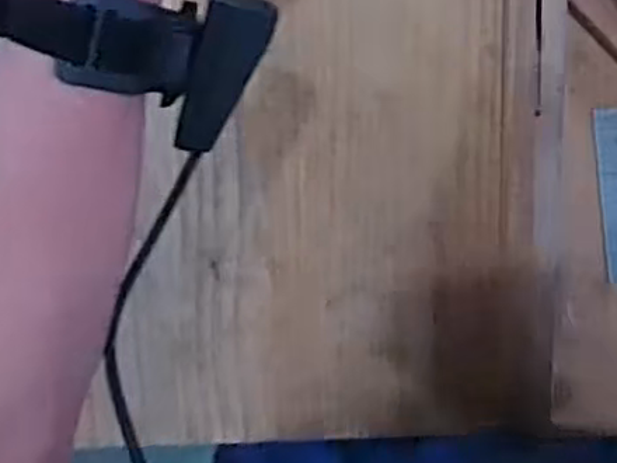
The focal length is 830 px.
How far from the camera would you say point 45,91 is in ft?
1.10

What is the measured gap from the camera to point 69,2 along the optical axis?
33.0cm

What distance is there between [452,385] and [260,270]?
0.481ft

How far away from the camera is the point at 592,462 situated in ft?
1.79

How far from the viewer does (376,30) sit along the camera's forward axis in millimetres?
520

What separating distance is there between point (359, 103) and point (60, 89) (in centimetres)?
23.2

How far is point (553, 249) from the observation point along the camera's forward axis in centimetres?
49.2

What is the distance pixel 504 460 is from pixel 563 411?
2.31 inches

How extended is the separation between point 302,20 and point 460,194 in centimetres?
14.9

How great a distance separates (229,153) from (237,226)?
0.155 ft

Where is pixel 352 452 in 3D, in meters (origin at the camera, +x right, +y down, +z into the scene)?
(0.035, 0.145, 0.587)

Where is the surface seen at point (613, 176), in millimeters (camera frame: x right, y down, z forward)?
(197, -34, 516)

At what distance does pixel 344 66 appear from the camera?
53.1cm

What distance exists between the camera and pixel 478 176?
0.53 m

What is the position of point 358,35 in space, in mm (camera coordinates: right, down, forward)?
(32, -122, 523)

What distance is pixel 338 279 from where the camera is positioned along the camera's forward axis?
563mm

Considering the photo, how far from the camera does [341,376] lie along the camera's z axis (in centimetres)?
57.7

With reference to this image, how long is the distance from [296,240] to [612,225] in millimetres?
205
